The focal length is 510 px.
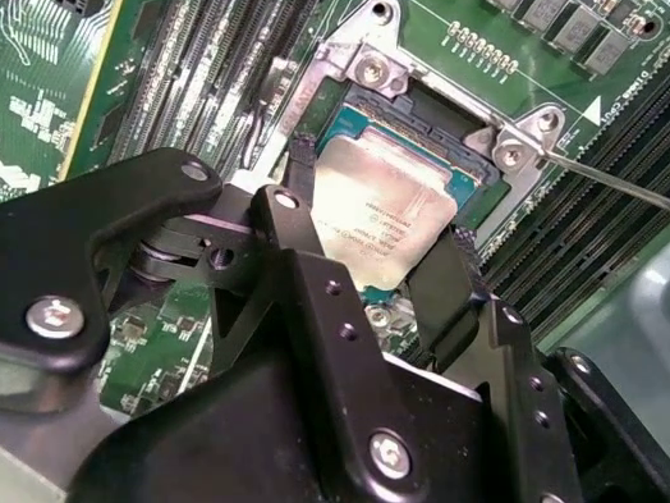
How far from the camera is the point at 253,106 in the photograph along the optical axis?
14.1 centimetres

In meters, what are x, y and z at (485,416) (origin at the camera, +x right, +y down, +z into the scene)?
(0.026, 0.029, 0.089)

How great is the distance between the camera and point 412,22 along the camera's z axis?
130mm

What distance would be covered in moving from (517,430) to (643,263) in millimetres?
119

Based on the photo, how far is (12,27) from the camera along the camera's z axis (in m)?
0.132

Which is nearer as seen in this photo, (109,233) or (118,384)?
(109,233)

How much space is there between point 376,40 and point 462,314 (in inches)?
2.89

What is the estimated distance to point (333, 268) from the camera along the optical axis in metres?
0.090

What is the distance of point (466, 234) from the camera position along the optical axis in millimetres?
151

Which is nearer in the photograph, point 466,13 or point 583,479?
point 583,479

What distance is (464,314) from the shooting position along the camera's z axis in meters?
0.127

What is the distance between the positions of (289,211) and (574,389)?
71 millimetres

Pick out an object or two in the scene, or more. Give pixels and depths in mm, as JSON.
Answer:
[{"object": "thin metal lever rod", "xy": [655, 197], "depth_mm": 107}, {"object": "cpu", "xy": [380, 205], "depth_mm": 145}]

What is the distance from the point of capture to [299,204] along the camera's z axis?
0.112 m

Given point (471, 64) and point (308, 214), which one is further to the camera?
point (471, 64)

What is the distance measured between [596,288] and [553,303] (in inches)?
0.60

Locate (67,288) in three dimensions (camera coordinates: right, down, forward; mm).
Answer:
(-35, 5, 66)

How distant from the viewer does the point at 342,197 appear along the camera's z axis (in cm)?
14.5
